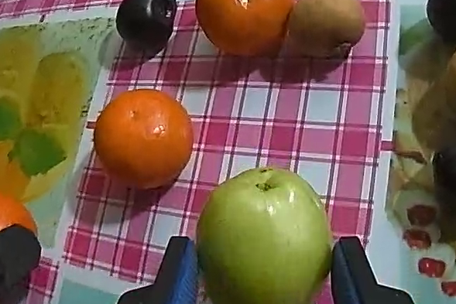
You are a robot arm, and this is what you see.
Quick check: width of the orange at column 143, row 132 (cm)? 3.5 centimeters
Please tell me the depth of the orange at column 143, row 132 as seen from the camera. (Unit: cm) 15.5 centimeters
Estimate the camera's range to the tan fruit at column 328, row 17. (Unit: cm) 15.3 centimeters
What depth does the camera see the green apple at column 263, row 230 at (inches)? 4.4 inches
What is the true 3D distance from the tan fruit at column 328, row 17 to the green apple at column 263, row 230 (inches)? 3.0 inches
